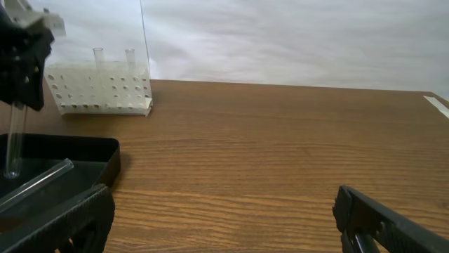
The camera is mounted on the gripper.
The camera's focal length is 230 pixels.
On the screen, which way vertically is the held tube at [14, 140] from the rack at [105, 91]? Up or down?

Down

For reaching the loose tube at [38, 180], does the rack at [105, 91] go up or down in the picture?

Down

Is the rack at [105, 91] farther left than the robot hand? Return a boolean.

True

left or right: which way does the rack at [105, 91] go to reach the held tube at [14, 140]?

Left

